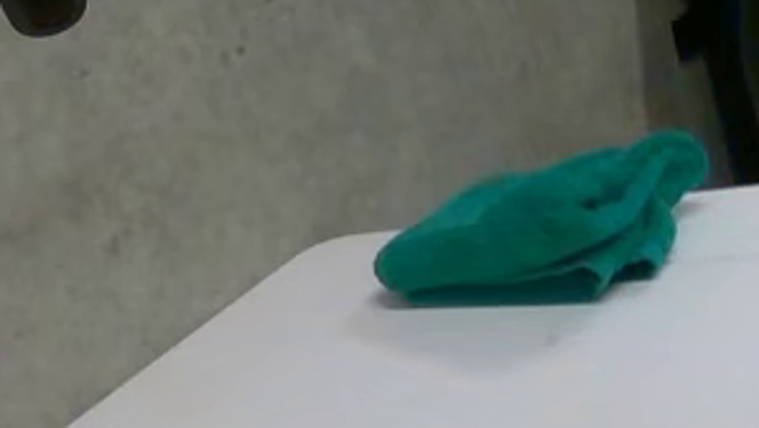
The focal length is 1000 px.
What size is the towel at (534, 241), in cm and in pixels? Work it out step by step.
Actual size ≈ 21.9 cm
Edge pixels: (384, 283), (676, 202)
Size in the image = sqrt((676 - 384)^2 + (283 - 202)^2) = 303 px
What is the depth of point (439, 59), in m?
1.24
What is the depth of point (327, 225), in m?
1.07
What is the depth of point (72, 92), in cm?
83.4
